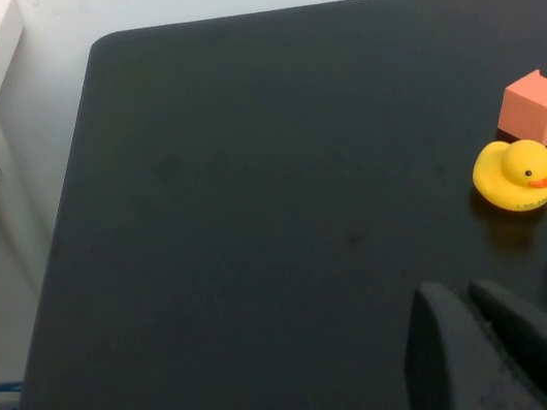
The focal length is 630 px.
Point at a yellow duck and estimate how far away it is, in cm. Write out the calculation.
Position in the image: (508, 178)
Endpoints: (509, 144), (509, 210)
Span in pixels = 210 - 144 = 66 px
True span ≈ 4.5 cm
Depth = focal length · true span / span in pixels = 630 · 4.5 / 66 = 43.0 cm
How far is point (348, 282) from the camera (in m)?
0.397
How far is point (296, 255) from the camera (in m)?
0.419
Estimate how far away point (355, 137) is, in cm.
50.8
